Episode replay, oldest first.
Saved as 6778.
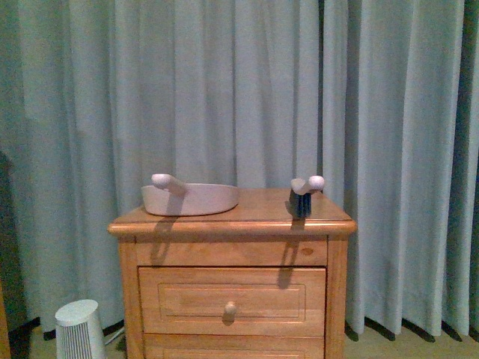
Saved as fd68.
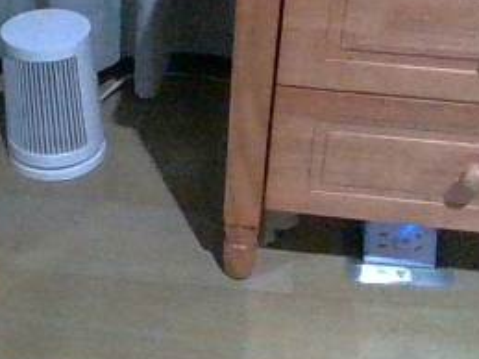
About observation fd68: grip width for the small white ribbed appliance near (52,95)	11.7 cm
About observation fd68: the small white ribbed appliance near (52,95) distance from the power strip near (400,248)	44.6 cm
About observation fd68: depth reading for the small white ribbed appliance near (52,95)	91.6 cm
